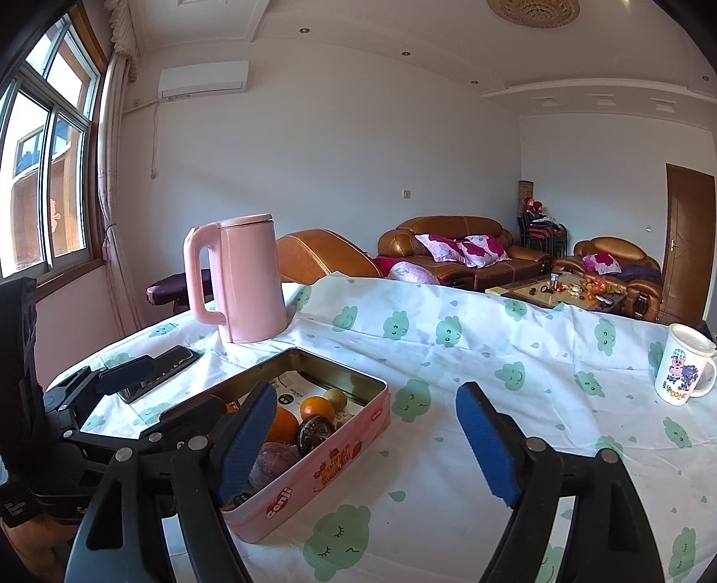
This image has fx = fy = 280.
Along the viewing direction, how far away is the spot at x=159, y=122? ~163 centimeters
does the spot at x=523, y=201 sit closer to the lens than the spot at x=155, y=441 does
(yes/no) no
Camera-to-spot at x=263, y=346 range? ~44 centimeters
What's the distance to the spot at x=381, y=487 from the camera position? ~19 centimeters
Is the spot at x=558, y=293 more in the foreground than the spot at x=552, y=117? (yes/no) yes
How far is the spot at x=155, y=441 away from the spot at x=381, y=487? ~18 centimeters
Estimate the distance that separates the spot at x=552, y=117 and the spot at x=523, y=201. ~163 centimeters
